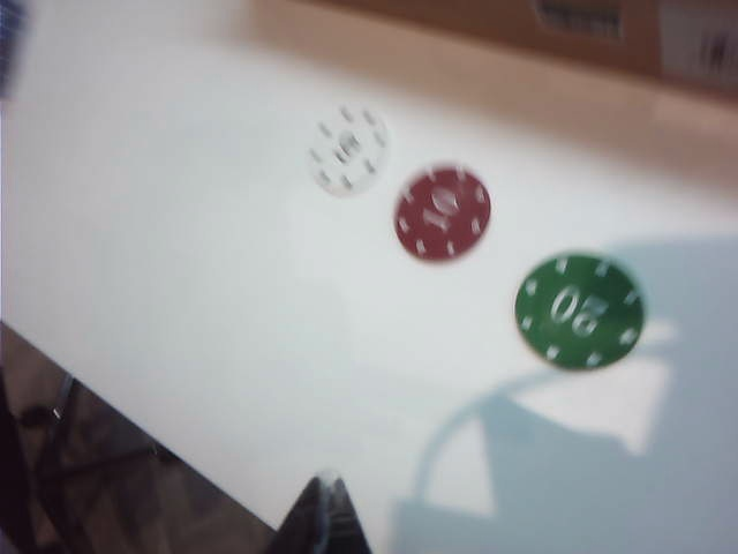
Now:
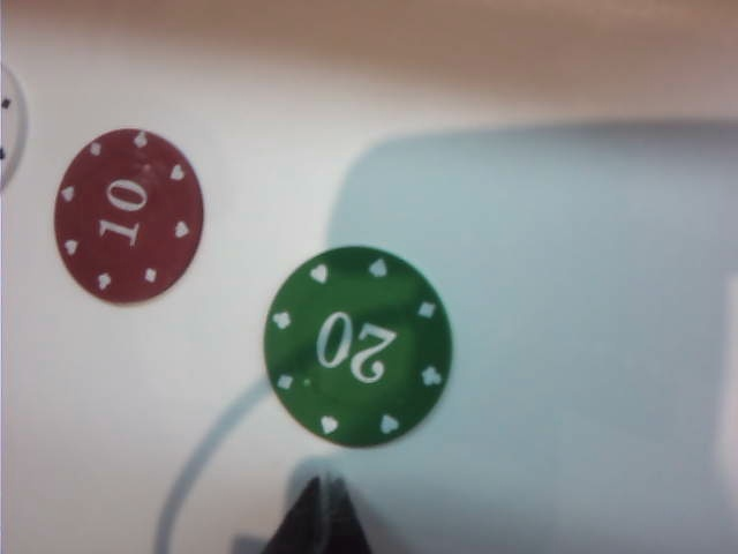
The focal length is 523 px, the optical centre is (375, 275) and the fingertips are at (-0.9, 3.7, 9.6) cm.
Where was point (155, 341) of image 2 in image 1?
[443, 286]
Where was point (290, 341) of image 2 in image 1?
[534, 302]
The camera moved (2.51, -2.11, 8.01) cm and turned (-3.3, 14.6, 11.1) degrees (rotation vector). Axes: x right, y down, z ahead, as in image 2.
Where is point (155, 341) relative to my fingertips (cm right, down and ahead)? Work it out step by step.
Match in image 1: (443, 286)
Lens distortion: small
With the camera's turn undone = (443, 286) rotated by (3.3, -14.6, -11.1) degrees = (308, 256)
Parallax in x = 308 - 155 = 153 px
Pixels from centre = 308 - 375 = -67 px
Depth = (focal length * move right - pixels from centre * move ahead) / parallax = (523 * 2.51 - (-67) * 8.01) / 153 = (1312.73 - (-536.67)) / 153 = 1849.4 / 153 = 12.1 cm
Right of the camera = (x - centre x) * depth / focal length = (155 - 375) * 12.1 / 523 = -5.1 cm
Down from the camera = (y - centre y) * depth / focal length = (341 - 275) * 12.1 / 523 = 1.5 cm
Offset = (right, down, depth) - fingertips = (-5.1, 1.5, 12.1) - (-0.9, 3.7, 9.6) = (-4.2, -2.2, 2.5) cm
Between the fingers? no
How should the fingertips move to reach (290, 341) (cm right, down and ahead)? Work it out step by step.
Match in image 1: (534, 302)
Lens distortion: small
With the camera's turn undone = (534, 302) rotated by (3.3, -14.6, -11.1) degrees = (396, 254)
Parallax in x = 396 - 290 = 106 px
Pixels from centre = 396 - 375 = 21 px
Depth = (focal length * move right - pixels from centre * move ahead) / parallax = (523 * 2.51 - 21 * 8.01) / 106 = (1312.73 - 168.21) / 106 = 1144.52 / 106 = 10.8 cm
Right of the camera = (x - centre x) * depth / focal length = (290 - 375) * 10.8 / 523 = -1.8 cm
Down from the camera = (y - centre y) * depth / focal length = (341 - 275) * 10.8 / 523 = 1.4 cm
Offset = (right, down, depth) - fingertips = (-1.8, 1.4, 10.8) - (-0.9, 3.7, 9.6) = (-0.9, -2.3, 1.2) cm
Between the fingers? no
